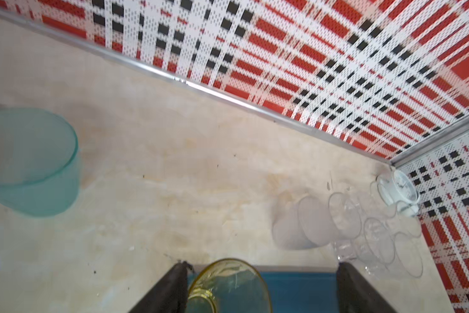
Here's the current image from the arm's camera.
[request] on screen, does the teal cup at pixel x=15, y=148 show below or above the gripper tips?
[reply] above
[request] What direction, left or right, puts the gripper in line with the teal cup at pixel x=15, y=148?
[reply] left
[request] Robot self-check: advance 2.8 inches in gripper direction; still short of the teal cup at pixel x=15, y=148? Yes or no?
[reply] yes
